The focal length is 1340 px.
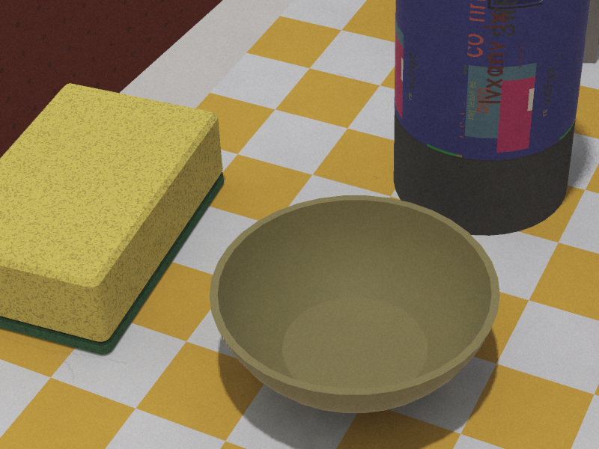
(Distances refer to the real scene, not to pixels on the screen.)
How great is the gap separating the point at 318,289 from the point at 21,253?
0.116 metres

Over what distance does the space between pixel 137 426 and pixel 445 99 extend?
17.2 centimetres

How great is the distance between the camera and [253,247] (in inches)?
20.26

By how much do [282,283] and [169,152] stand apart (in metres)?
0.075

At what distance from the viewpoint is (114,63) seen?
1.189 metres

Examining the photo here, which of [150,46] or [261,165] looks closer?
[261,165]

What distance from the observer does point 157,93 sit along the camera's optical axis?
0.649 metres

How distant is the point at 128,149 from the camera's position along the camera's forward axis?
55.0cm

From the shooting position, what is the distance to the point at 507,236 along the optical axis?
0.559 meters

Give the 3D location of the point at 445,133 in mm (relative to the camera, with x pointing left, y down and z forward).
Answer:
(-58, -36, 532)

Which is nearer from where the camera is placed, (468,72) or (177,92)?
(468,72)

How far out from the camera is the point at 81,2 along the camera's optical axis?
3.667ft

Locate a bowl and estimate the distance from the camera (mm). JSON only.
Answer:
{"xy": [354, 301], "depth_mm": 527}

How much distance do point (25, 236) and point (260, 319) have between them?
0.095m

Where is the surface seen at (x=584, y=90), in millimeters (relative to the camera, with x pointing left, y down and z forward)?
(-136, -64, 637)

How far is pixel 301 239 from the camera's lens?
52.7cm

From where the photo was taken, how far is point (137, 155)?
21.54 inches

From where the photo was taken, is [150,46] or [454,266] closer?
[454,266]
